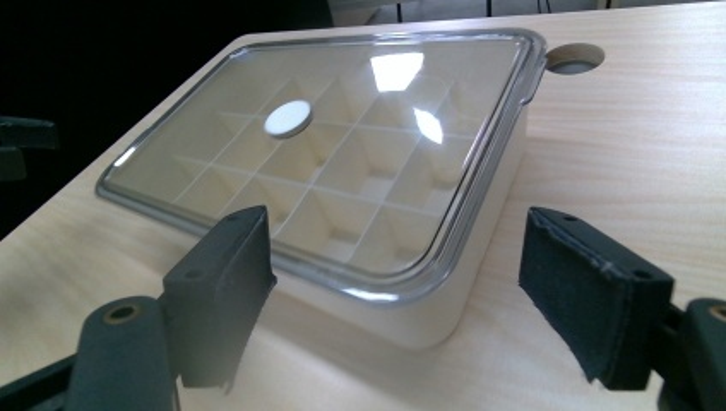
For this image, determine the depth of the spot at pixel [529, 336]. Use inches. 7.8
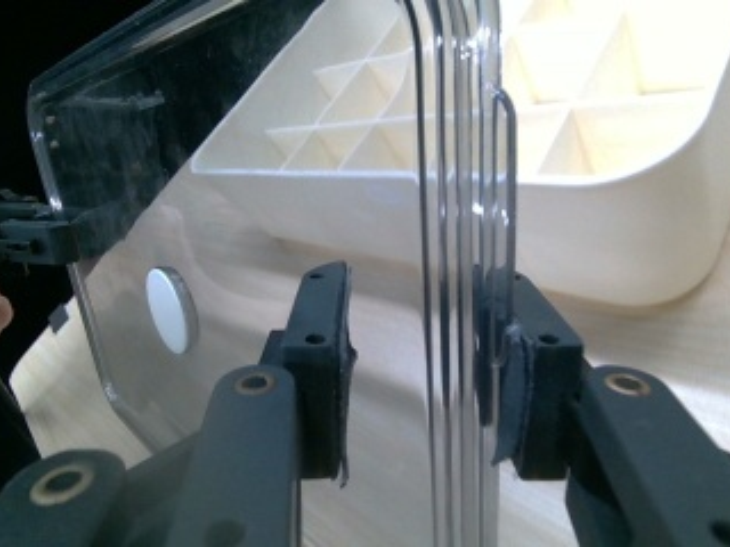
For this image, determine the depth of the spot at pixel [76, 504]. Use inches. 1.9
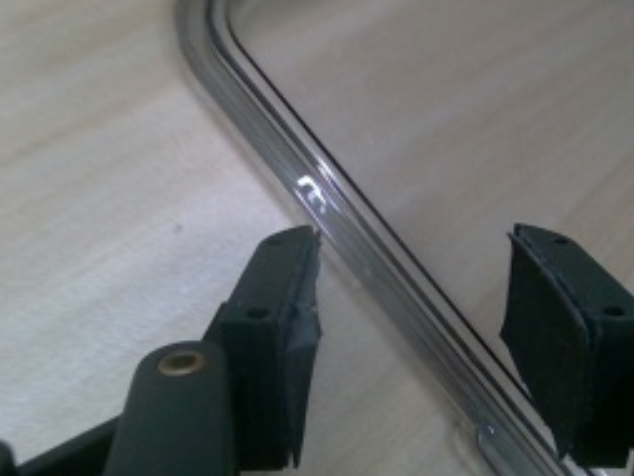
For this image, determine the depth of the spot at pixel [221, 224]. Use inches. 4.8
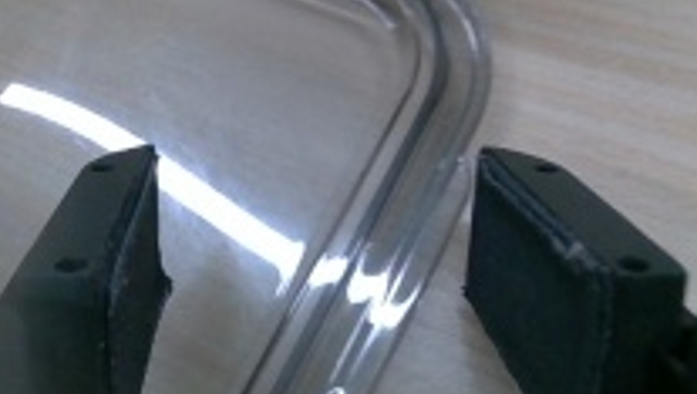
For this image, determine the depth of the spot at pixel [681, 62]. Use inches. 5.2
